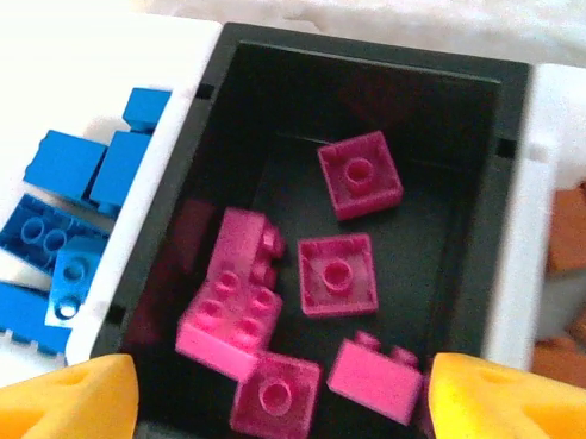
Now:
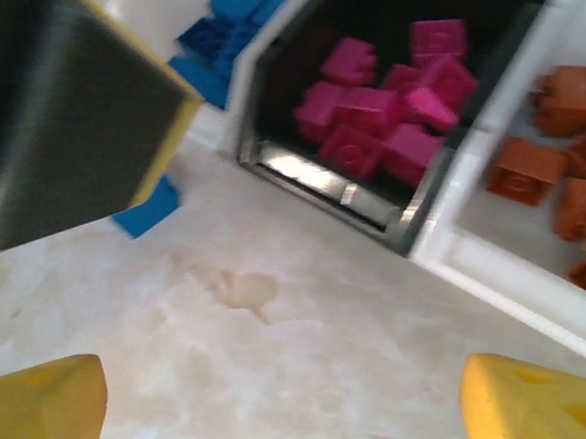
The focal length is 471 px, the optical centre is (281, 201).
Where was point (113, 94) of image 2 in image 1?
moved
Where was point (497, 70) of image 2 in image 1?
[474, 303]
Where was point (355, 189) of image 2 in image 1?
out of view
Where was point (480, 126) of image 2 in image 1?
hidden
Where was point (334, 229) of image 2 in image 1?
out of view
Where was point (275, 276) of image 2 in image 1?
out of view
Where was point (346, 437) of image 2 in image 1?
out of view
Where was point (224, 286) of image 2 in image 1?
out of view
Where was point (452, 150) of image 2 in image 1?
out of view
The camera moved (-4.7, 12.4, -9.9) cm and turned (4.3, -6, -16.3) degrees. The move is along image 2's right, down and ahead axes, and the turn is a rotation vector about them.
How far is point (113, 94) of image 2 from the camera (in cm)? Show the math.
Same point in image 1: it moved, so can't triangulate
Estimated depth ~ 9.5 cm
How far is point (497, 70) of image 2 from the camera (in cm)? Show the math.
Same point in image 1: (474, 303)
Lens distortion: small
With the camera's turn undone = (474, 303) rotated by (-4.3, 6, 16.3) degrees = (494, 408)
Parallax in y = 408 - 70 = 338 px
Pixels from centre = 408 - 201 = 207 px
Depth = (focal length * move down - pixels from centre * move ahead) / parallax = (471 * 12.4 - 207 * (-9.9)) / 338 = (5840.4 - (-2049.3)) / 338 = 7889.7 / 338 = 23.3 cm
